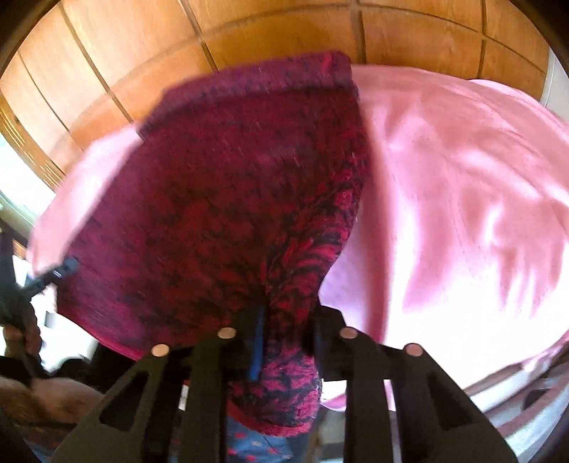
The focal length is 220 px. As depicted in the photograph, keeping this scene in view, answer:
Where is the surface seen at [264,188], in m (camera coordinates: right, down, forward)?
(-0.016, -0.040, 0.177)

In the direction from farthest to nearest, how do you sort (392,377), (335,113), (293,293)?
1. (335,113)
2. (293,293)
3. (392,377)

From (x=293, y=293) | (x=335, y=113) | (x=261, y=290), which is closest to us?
(x=293, y=293)

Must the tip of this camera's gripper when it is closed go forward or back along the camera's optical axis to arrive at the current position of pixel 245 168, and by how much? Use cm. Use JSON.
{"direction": "forward", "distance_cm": 6.7}

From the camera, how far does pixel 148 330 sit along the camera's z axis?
139 millimetres

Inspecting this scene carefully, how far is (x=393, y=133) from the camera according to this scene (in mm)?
186

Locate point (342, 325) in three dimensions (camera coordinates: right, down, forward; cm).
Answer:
(2.4, 3.6, 8.2)

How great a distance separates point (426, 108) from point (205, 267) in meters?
0.313

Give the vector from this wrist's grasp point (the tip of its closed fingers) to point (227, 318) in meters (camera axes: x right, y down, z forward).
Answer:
(-0.038, 0.016, 0.004)

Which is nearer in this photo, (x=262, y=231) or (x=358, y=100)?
(x=262, y=231)

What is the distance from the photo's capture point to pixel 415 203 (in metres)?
0.146

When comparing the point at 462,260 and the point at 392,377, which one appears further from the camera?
the point at 462,260

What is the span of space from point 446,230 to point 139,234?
0.275 meters

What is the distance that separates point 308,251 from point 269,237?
0.048 metres

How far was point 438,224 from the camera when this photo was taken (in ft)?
0.437

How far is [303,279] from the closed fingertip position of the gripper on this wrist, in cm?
3.1

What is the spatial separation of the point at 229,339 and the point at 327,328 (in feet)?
0.125

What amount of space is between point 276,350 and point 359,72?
1.482 feet

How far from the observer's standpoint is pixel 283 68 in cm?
24.7

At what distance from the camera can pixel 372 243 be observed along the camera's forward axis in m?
0.139

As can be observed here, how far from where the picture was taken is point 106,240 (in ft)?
0.660

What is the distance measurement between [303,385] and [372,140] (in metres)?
0.204

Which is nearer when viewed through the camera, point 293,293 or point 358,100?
point 293,293

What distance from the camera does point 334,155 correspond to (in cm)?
17.1

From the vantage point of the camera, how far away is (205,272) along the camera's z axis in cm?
15.2

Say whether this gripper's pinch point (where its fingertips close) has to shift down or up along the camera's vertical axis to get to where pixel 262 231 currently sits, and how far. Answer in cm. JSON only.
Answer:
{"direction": "up", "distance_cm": 4.1}

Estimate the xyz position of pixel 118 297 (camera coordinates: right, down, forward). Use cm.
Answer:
(-15.5, 5.7, 15.8)
